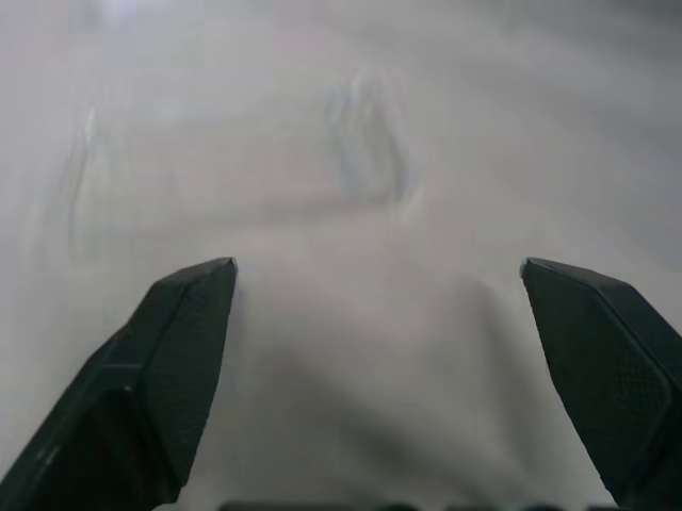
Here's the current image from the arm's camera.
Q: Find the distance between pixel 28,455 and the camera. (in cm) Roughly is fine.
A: Roughly 5cm.
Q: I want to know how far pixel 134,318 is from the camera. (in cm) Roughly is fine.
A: Approximately 7cm.
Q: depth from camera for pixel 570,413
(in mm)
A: The depth is 79mm.
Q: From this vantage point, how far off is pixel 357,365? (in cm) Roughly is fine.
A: About 10cm.
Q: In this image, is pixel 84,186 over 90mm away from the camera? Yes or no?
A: yes
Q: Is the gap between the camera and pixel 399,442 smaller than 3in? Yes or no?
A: no
